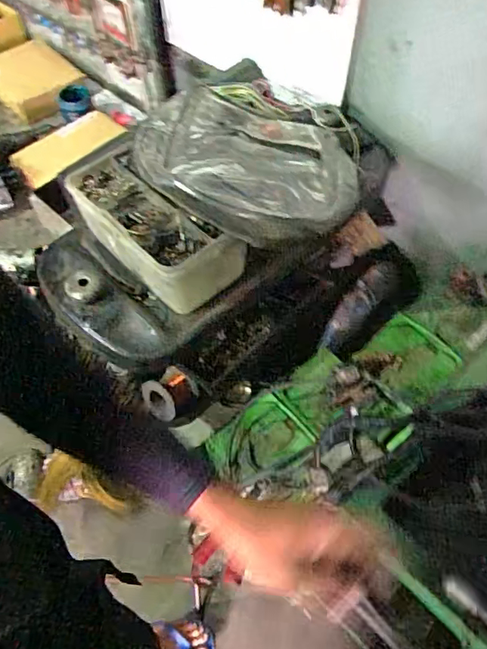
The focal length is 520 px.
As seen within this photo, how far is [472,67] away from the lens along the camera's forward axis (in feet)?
2.881

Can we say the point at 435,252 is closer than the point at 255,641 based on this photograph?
Yes

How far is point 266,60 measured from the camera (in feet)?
3.581

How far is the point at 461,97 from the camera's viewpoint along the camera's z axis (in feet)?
2.990

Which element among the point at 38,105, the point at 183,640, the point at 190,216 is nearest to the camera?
the point at 190,216

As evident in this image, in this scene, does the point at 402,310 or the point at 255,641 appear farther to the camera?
the point at 255,641

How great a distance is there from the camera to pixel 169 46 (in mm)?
1284

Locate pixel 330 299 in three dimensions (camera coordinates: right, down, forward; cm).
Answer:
(18.4, -5.4, 110.1)

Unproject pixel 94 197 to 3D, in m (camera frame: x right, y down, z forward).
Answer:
(-0.236, -0.200, 0.818)

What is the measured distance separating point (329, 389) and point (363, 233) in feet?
1.180

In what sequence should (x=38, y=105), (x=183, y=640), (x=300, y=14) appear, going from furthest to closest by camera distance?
1. (x=38, y=105)
2. (x=183, y=640)
3. (x=300, y=14)

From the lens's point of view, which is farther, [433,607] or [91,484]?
[91,484]

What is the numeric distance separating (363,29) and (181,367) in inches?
26.93

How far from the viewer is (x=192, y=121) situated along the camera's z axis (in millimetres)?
909

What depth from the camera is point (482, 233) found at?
0.992 m

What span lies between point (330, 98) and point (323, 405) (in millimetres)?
627

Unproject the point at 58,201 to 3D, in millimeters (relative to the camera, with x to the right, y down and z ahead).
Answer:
(-388, -258, 1088)

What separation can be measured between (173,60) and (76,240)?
66.8 centimetres

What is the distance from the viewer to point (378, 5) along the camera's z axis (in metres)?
0.875

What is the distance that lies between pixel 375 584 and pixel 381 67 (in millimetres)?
950

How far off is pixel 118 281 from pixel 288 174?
32.3 cm

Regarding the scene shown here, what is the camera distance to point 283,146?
0.875 meters

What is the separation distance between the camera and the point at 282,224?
27.94 inches
